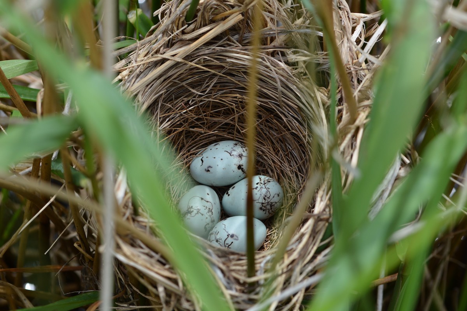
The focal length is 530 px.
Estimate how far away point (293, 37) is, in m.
0.187
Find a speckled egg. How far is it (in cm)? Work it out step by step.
Location: (260, 198)
Opposite edges: (222, 202), (283, 193)
Span in pixels = sqrt((283 - 222)^2 + (202 - 193)^2) = 62 px
True span ≈ 2.4 cm
Distance = focal length * true span / span in pixels = 530 * 2.4 / 62 = 20.5 cm
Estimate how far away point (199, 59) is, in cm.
19.5
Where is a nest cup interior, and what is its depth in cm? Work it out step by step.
Location: (225, 117)
Opposite edges: (170, 71), (308, 166)
Span in pixels = sqrt((308 - 170)^2 + (166 - 71)^2) = 168 px
True span ≈ 6.6 cm
Distance = focal length * true span / span in pixels = 530 * 6.6 / 168 = 20.8 cm
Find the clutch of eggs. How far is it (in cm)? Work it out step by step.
Location: (233, 200)
Opposite edges: (215, 143), (240, 251)
Span in pixels = sqrt((240 - 215)^2 + (251 - 143)^2) = 111 px
True span ≈ 4.3 cm
Distance = focal length * true span / span in pixels = 530 * 4.3 / 111 = 20.5 cm
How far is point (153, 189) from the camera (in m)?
0.110
